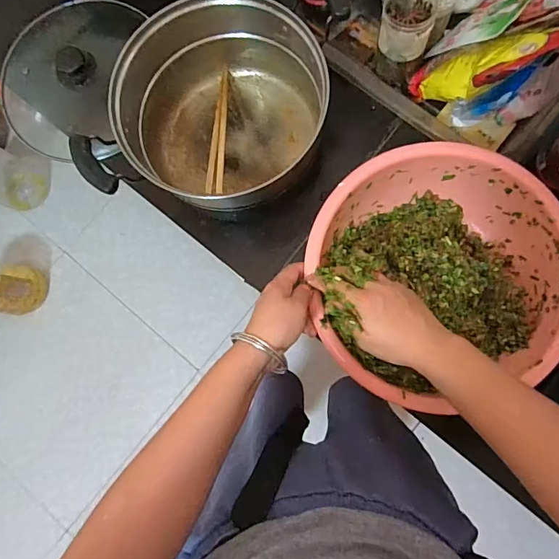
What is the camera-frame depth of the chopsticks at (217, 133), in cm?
55.9
